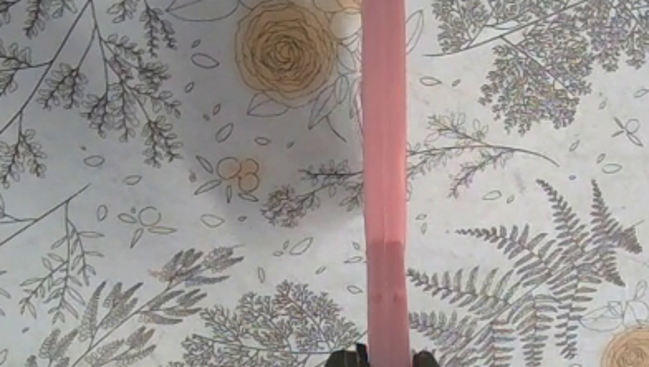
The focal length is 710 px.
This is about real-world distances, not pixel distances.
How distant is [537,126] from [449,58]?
0.169 ft

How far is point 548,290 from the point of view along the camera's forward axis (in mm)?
334

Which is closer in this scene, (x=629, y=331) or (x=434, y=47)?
(x=434, y=47)

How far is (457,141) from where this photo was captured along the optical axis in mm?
307

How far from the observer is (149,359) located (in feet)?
1.016

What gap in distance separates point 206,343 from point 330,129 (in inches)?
4.22

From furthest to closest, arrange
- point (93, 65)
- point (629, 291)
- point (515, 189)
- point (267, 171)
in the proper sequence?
point (629, 291)
point (515, 189)
point (267, 171)
point (93, 65)

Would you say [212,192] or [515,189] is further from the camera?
[515,189]

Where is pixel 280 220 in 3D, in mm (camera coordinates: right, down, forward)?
(-18, 16, 303)

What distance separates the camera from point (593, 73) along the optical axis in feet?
1.012

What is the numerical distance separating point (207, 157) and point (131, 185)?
3.1cm

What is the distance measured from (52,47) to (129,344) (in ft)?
0.401

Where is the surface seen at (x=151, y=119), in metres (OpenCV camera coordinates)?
(-0.065, -0.023, 0.284)

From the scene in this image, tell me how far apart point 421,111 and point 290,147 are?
0.056m

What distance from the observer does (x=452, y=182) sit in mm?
311

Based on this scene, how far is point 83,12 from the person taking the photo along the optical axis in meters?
0.270

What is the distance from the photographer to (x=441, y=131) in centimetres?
30.4

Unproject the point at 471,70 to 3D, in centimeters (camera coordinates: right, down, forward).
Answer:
(6.2, -4.7, 29.9)

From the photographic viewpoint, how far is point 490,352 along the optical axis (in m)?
0.338

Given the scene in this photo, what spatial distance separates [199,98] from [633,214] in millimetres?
207

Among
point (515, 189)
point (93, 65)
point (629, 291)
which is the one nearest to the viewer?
point (93, 65)

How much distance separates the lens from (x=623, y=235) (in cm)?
33.3

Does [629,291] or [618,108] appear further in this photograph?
[629,291]
